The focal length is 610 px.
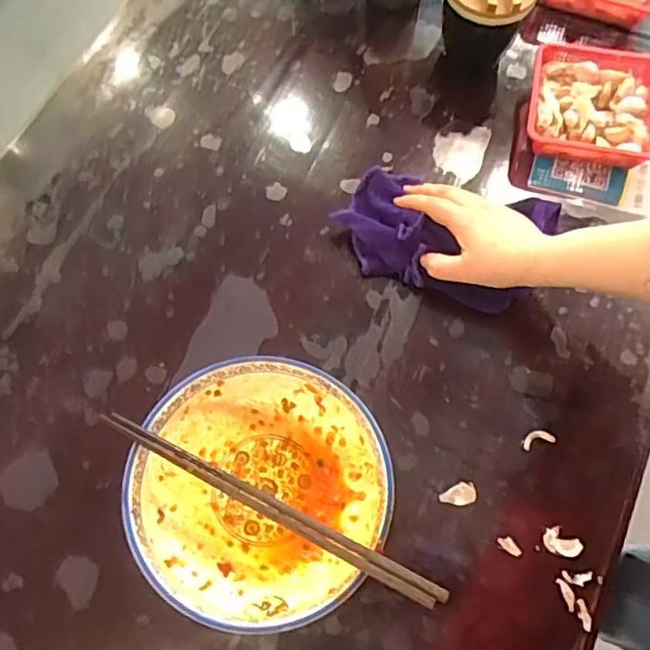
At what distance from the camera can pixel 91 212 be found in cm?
60.4

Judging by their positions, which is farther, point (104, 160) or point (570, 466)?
point (104, 160)

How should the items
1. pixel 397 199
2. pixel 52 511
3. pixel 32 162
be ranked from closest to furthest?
1. pixel 52 511
2. pixel 397 199
3. pixel 32 162

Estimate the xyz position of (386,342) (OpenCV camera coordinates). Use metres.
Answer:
(0.056, 0.016, 0.556)

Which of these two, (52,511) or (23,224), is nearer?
(52,511)

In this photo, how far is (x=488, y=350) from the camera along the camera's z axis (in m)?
0.551

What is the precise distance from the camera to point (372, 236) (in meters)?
0.566

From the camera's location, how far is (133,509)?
1.446ft

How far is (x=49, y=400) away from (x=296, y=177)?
0.316 m

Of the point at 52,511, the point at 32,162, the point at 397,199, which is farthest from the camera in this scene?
the point at 32,162

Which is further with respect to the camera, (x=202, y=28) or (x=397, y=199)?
(x=202, y=28)

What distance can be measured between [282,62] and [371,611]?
1.815 feet

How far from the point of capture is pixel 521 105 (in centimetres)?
65.8

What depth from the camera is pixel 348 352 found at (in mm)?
554

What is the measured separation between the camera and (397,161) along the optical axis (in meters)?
0.619

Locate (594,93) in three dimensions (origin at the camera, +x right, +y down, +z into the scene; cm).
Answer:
(27.5, -23.7, 61.9)

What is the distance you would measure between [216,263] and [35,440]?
0.738ft

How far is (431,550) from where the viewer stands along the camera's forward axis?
19.23 inches

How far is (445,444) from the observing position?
0.519m

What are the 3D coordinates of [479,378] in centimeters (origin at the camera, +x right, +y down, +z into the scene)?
(13.7, 4.8, 53.8)

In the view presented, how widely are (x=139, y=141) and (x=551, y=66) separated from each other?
1.422ft

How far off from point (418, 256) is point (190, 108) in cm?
29.6

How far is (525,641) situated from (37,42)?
181.7 cm
